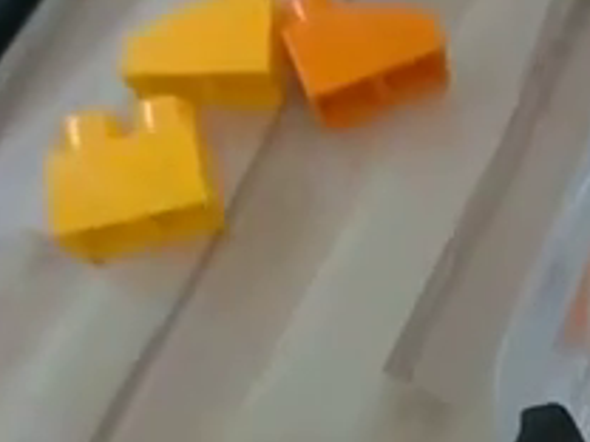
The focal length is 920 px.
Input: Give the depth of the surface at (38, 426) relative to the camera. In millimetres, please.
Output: 406
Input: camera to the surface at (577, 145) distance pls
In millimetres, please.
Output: 401
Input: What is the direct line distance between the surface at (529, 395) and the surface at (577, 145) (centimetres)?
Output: 11.6
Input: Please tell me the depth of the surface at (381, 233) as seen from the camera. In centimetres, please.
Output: 40.5
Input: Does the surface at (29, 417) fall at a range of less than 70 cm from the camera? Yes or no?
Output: Yes.
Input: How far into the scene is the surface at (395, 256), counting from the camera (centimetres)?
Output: 40.0
